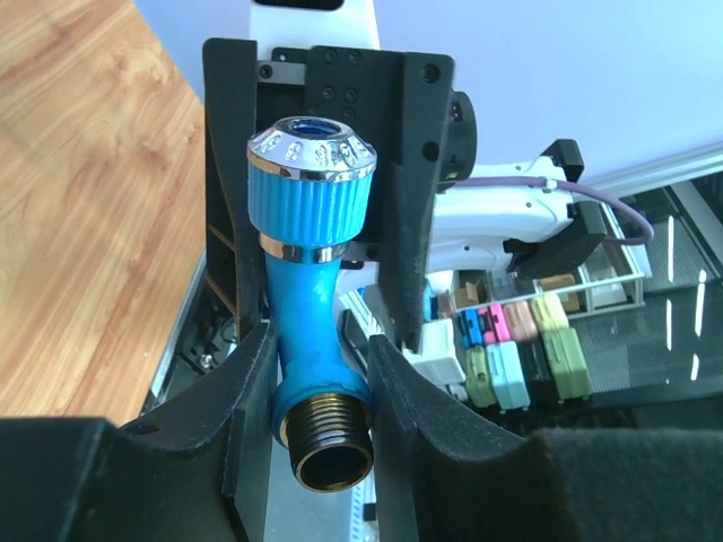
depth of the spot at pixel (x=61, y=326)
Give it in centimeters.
about 37.3 centimeters
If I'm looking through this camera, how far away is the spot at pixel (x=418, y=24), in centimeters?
about 64.4 centimeters
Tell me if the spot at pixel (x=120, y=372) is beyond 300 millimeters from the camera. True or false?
true
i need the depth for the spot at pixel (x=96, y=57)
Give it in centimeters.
about 48.3 centimeters
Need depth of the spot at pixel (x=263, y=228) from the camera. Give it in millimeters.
about 138 millimeters
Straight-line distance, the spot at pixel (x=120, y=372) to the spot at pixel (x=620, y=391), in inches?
about 173.4 inches
